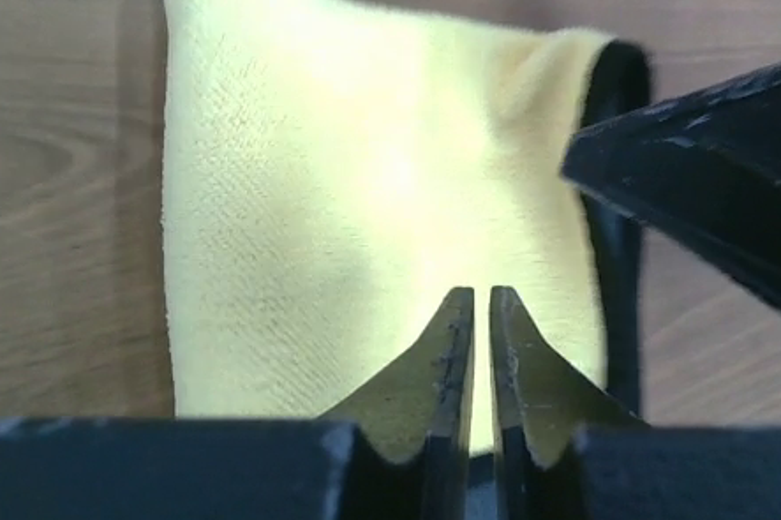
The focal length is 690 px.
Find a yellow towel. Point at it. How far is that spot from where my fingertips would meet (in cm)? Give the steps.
Where the fingertips would meet: at (477, 296), depth ≈ 14.9 cm
Yellow towel: at (362, 152), depth ≈ 18.7 cm
Ahead = object depth - fingertip depth = 18.7 - 14.9 = 3.8 cm
Right of the fingertips ≈ -3.2 cm
Down from the fingertips ≈ -3.4 cm
Distance = √(ahead² + right² + down²) = √(3.8² + (-3.2)² + (-3.4)²) = 6.0 cm
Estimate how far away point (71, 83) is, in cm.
15.7
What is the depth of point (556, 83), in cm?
21.4
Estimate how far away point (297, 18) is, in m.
0.179
